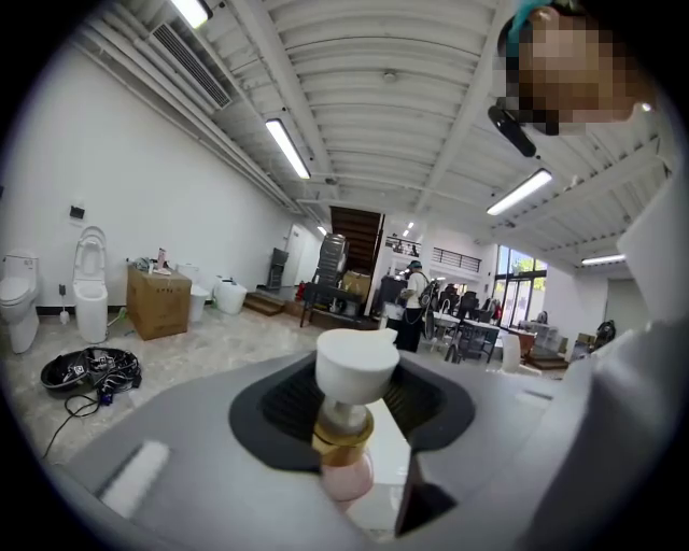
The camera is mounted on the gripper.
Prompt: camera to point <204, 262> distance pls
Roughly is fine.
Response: ~2.1 m

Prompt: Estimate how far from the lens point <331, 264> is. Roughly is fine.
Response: ~3.5 m

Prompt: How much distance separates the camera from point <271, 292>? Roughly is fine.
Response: ~3.8 m

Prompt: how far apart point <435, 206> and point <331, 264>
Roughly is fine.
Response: ~2.5 m

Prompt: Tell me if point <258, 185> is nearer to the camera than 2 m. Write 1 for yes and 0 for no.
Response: 0

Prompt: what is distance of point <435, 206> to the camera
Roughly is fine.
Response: ~2.9 m

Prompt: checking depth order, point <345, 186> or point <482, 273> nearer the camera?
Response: point <345, 186>

